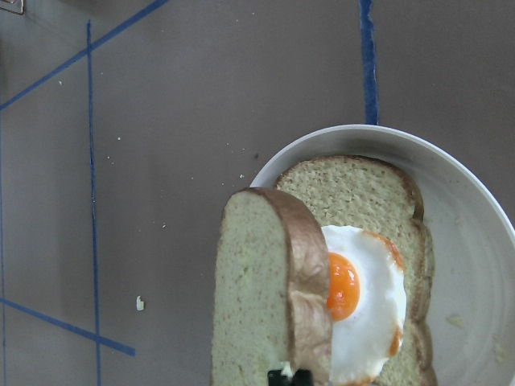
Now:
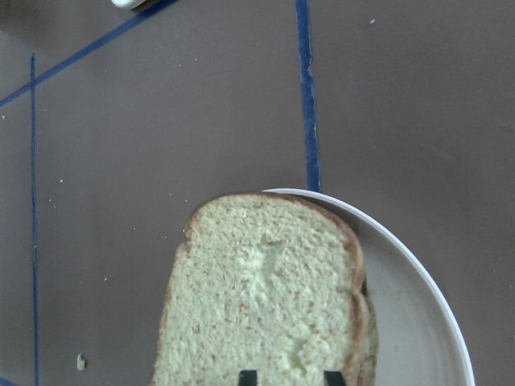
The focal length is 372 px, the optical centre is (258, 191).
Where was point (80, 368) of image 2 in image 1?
[139, 308]
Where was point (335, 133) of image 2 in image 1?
[394, 74]
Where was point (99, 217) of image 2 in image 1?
[157, 170]
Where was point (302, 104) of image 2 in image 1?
[362, 49]
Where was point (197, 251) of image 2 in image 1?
moved
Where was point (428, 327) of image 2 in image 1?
[485, 248]
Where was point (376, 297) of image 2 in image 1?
[434, 224]
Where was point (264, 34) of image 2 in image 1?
out of view
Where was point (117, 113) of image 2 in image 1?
[175, 71]
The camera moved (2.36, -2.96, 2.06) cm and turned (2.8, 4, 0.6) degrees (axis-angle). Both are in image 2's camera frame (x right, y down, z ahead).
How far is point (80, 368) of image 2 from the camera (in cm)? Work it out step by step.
Match in image 1: (139, 308)
Lens distortion: small
Corrected for the turn = (139, 308) rotated by (-2.8, -4, -0.6) degrees = (109, 333)
Parallax in y = 333 − 368 = -35 px
Pixels from centre = 333 − 191 = 142 px
Depth = (focal length × move down − pixels from centre × move ahead) ÷ parallax = (372 × (-2.96) − 142 × 2.06) ÷ (-35) = (-1101.12 − 292.52) ÷ (-35) = -1393.64 ÷ (-35) = 39.8 cm
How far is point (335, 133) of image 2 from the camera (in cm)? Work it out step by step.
Match in image 1: (394, 74)
Lens distortion: small
Corrected for the turn = (394, 74) rotated by (-2.8, -4, -0.6) degrees = (363, 95)
Parallax in y = 95 − 133 = -38 px
Pixels from centre = 95 − 191 = -96 px
Depth = (focal length × move down − pixels from centre × move ahead) ÷ parallax = (372 × (-2.96) − (-96) × 2.06) ÷ (-38) = (-1101.12 − (-197.76)) ÷ (-38) = -903.36 ÷ (-38) = 23.8 cm
